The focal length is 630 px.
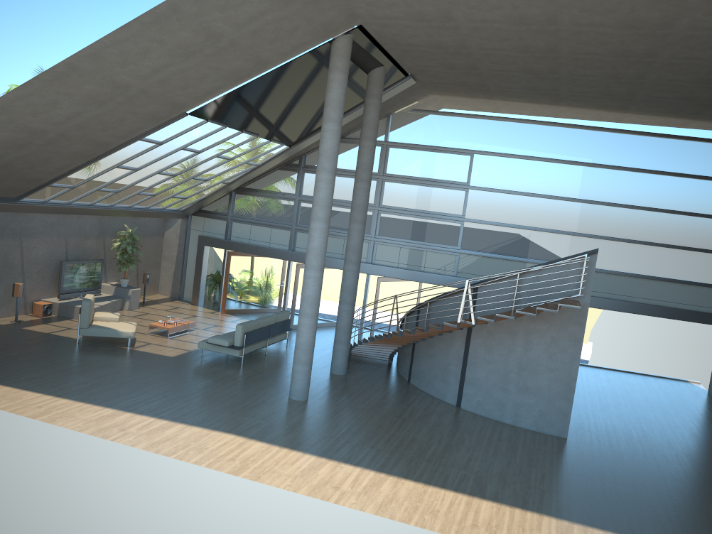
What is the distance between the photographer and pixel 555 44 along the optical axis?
11152 millimetres

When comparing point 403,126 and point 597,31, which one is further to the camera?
point 403,126

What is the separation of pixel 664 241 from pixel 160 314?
1407 cm

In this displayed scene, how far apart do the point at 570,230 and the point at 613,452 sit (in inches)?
277

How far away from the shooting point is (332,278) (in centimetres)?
1959

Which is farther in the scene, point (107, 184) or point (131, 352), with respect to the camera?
point (107, 184)

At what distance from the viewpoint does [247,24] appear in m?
9.96

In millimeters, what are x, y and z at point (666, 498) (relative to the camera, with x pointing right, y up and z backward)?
(4781, -3568, -9694)

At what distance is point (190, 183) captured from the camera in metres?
17.5

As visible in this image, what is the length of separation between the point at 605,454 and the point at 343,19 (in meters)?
9.02

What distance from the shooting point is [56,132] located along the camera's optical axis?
11376 mm

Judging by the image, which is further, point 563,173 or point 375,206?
point 375,206

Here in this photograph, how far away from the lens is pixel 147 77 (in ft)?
34.6

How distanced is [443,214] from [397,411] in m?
6.94

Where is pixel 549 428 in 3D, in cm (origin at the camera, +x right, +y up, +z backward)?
(369, -308, -1201)

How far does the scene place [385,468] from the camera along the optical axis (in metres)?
9.48

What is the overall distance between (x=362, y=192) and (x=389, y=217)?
13.3 feet

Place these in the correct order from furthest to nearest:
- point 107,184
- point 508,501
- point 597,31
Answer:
point 107,184 → point 597,31 → point 508,501

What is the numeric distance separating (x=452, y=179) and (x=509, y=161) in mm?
1584

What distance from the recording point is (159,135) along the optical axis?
43.1ft

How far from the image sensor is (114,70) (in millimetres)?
9926

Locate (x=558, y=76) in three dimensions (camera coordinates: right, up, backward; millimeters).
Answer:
(4313, 4056, -13391)

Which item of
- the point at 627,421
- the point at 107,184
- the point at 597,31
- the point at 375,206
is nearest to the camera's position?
the point at 597,31
